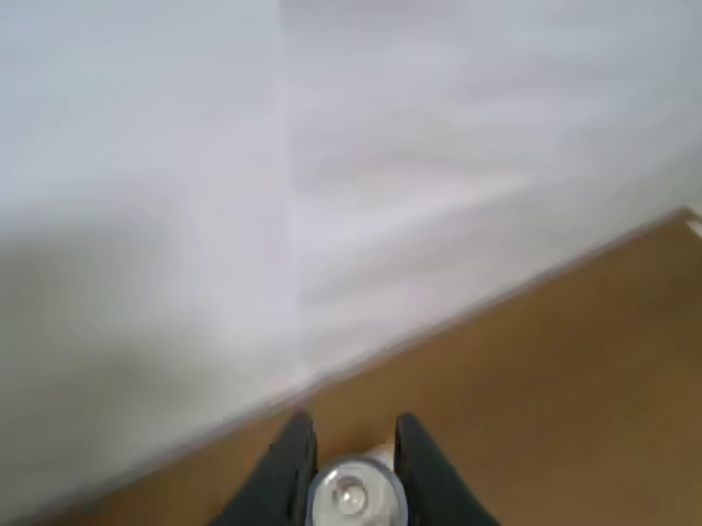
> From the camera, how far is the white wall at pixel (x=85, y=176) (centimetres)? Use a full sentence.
From the lens, the white wall at pixel (x=85, y=176) is about 26.4 centimetres away.
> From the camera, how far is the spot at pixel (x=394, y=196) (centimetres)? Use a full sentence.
From the lens, the spot at pixel (x=394, y=196) is about 41.5 centimetres away.
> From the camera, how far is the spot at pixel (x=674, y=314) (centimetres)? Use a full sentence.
From the lens, the spot at pixel (x=674, y=314) is about 67.4 centimetres away.
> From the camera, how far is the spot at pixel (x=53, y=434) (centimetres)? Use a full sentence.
From the lens, the spot at pixel (x=53, y=434) is about 38.9 centimetres away.
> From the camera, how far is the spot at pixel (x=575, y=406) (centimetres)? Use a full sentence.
From the lens, the spot at pixel (x=575, y=406) is about 56.6 centimetres away.
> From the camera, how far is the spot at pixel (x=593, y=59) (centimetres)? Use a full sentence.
From the lens, the spot at pixel (x=593, y=59) is about 42.8 centimetres away.
